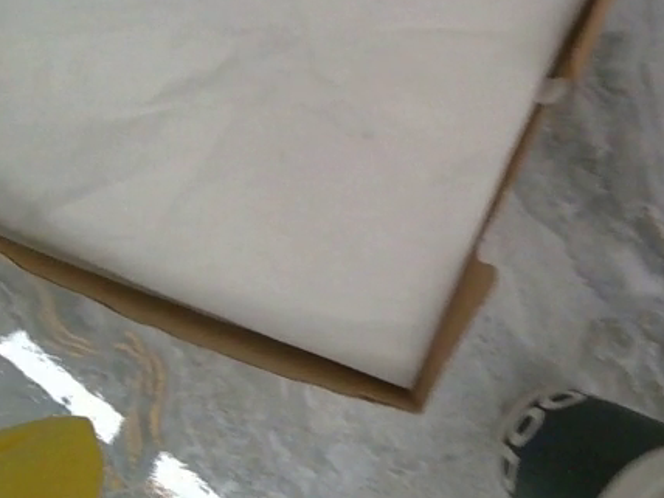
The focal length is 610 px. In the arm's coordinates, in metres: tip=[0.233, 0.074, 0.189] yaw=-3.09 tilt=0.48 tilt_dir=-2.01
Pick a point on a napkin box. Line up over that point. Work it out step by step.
Napkin box: at (262, 83)
Where the gripper would land: (295, 305)
Gap right in the picture ≈ -0.012 m
Gap up in the picture ≈ 0.084 m
Picture right, in the arm's axes = (cos(yaw), sin(yaw)) = (cos(-3.09), sin(-3.09)) = (-0.999, -0.052)
Picture up, in the arm's axes = (-sin(yaw), cos(yaw)) = (0.052, -0.999)
Move = gap right × picture right + gap up × picture up = -0.012 × (-0.999, -0.052) + 0.084 × (0.052, -0.999) = (0.016, -0.083) m
Goal = tip + move = (0.233, 0.074) + (0.016, -0.083) = (0.249, -0.009) m
Distance to move = √(0.016² + (-0.083)²) = 0.085 m
Lined up to begin with (within 0.02 m)? 0.085 ≥ 0.02, so no
